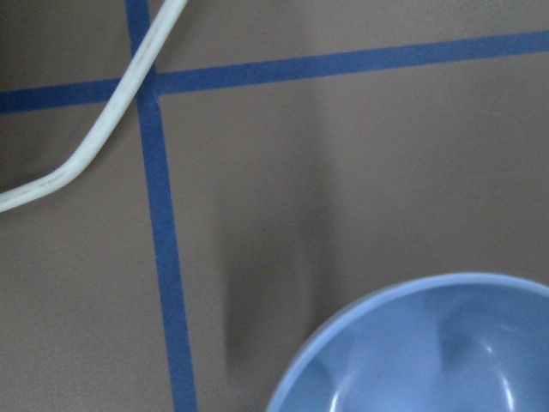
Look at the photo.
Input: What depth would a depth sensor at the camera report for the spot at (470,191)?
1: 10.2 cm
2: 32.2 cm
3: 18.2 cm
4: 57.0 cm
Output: 3: 18.2 cm
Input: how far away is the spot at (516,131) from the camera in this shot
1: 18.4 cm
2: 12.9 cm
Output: 1: 18.4 cm
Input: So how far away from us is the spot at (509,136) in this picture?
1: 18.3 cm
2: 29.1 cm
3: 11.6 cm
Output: 1: 18.3 cm
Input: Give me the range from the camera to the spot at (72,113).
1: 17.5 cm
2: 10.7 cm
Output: 1: 17.5 cm
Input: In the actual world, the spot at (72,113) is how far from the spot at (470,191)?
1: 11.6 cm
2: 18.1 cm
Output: 2: 18.1 cm
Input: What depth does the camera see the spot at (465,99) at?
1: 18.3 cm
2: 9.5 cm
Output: 1: 18.3 cm
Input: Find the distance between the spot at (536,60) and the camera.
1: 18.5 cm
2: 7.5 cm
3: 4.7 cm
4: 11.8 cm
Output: 1: 18.5 cm
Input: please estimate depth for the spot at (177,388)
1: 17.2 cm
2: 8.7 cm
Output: 1: 17.2 cm
